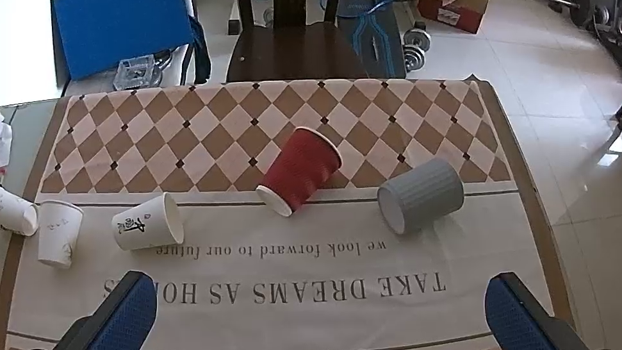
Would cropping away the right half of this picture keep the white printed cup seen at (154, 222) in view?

yes

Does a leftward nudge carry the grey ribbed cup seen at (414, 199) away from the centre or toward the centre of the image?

toward the centre

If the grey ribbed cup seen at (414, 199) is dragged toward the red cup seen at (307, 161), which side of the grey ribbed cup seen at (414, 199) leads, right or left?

left

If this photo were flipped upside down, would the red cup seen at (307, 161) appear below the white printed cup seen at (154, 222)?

yes

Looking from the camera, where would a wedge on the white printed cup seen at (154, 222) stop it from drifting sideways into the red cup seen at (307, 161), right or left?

right

